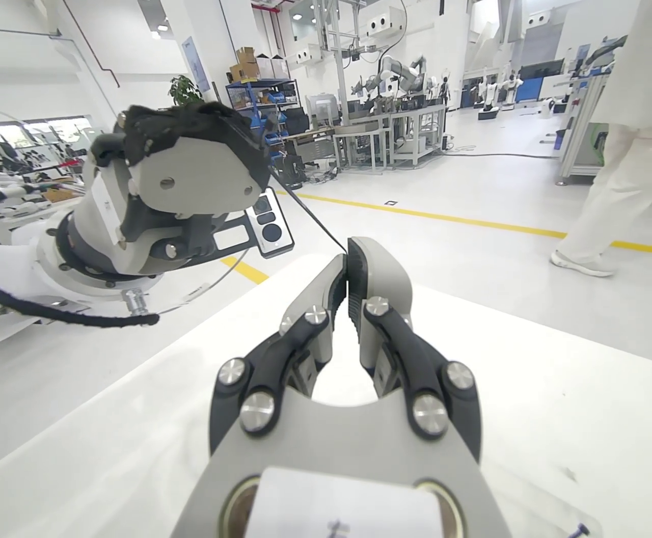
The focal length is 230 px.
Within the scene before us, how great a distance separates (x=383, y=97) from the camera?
3546 millimetres

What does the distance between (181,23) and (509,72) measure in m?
6.26

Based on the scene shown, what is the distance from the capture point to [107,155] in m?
0.12

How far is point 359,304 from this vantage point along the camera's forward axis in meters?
0.11

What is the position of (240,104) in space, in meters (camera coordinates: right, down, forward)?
(-1.938, -2.699, 4.163)

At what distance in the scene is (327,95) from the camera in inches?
147.61

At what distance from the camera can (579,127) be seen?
209.9 cm

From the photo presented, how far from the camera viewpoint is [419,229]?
2.03 metres

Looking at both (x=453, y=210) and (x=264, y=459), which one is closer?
(x=264, y=459)

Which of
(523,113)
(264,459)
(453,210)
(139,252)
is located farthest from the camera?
(523,113)

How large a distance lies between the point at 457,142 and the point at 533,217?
3.09 metres

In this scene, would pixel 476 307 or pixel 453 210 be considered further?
pixel 453 210

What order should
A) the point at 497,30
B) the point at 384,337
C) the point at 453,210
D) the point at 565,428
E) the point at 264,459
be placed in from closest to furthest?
the point at 264,459, the point at 384,337, the point at 565,428, the point at 453,210, the point at 497,30

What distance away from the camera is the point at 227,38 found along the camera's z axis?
12.674 ft

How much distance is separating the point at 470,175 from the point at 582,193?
1.14 meters

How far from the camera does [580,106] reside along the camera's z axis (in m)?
2.08

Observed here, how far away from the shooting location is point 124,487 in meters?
0.23

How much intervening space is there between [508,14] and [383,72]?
11.670 feet

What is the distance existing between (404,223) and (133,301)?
2133mm

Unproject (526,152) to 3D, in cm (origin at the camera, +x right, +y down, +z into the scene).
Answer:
(272.6, -149.1, 342.0)

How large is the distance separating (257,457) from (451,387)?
5.2 centimetres

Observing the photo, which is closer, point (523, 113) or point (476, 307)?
point (476, 307)

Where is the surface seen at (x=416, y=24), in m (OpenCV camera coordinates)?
(1.457, -4.633, 4.639)
